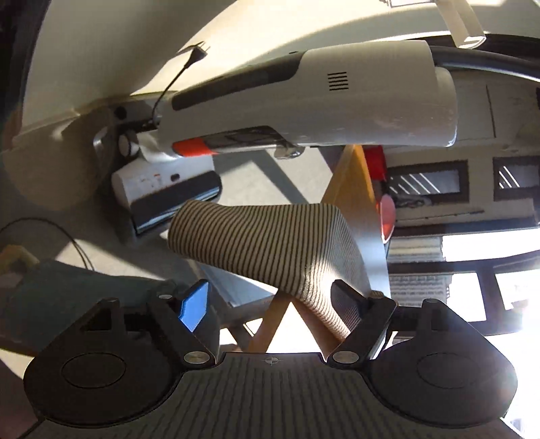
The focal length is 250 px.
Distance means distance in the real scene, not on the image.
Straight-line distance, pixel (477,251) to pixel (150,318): 2.6 meters.
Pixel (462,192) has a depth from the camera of 2.0 meters.
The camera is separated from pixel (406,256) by 2.2 meters.
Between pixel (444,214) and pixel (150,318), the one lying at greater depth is pixel (444,214).
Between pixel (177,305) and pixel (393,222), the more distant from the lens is pixel (393,222).
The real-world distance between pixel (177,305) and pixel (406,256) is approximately 2.5 meters.
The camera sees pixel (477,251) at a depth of 1.8 meters.
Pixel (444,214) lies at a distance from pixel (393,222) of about 0.6 meters.
